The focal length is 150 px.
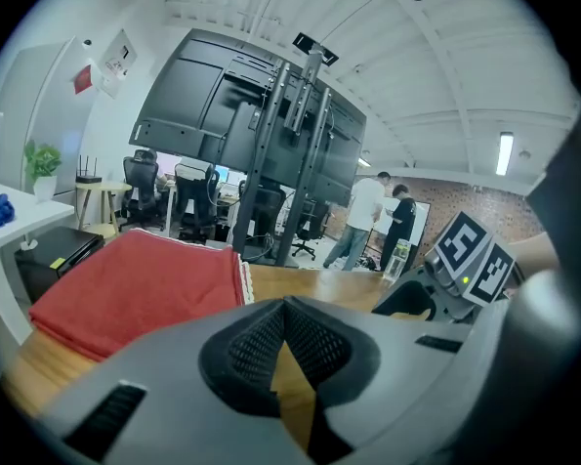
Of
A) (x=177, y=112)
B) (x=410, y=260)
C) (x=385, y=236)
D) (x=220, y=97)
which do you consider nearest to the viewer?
(x=177, y=112)

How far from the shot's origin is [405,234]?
74.28 inches

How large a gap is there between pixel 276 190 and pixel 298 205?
0.80 meters

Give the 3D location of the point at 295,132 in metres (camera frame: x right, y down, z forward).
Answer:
(0.027, -0.482, 0.623)

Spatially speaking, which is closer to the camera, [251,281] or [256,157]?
[251,281]

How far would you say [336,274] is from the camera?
49.9 cm

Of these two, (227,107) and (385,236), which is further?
(385,236)

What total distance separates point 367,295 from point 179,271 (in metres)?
0.48

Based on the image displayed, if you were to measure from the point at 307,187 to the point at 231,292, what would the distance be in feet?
1.73

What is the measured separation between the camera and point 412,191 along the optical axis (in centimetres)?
333.4

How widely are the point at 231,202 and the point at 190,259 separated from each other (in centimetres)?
193.7

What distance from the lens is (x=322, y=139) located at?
2.405 feet

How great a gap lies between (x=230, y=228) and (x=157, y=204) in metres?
1.23

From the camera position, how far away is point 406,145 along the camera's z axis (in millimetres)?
2727

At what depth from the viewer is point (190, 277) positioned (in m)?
0.22

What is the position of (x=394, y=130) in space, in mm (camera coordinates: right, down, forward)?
(2280, -2153, 2397)

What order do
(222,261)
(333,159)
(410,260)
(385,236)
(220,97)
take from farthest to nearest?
(385,236), (410,260), (333,159), (220,97), (222,261)

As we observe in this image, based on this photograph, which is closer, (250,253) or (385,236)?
(250,253)

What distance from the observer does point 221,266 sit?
0.912ft

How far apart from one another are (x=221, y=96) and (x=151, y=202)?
196.6cm

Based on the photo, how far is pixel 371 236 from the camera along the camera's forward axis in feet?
12.98

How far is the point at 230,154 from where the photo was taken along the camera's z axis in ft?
1.78

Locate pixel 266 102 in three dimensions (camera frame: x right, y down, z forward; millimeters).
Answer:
(-100, -562, 498)
